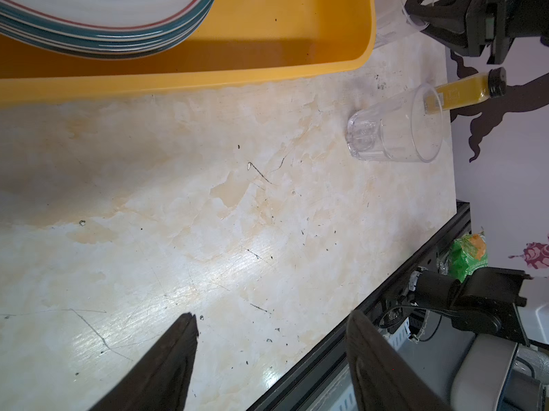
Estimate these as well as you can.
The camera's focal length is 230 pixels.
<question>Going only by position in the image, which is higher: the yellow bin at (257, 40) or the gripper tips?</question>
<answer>In the image, the yellow bin at (257, 40) appears higher than the gripper tips.</answer>
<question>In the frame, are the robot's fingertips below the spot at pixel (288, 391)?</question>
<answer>Nope.</answer>
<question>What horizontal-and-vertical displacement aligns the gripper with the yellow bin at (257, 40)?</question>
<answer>For a straight-on approach to the yellow bin, shift the end effector 0.3 inches to the left and 4.5 inches up.</answer>
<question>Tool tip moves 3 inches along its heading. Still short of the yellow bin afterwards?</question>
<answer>Yep.</answer>
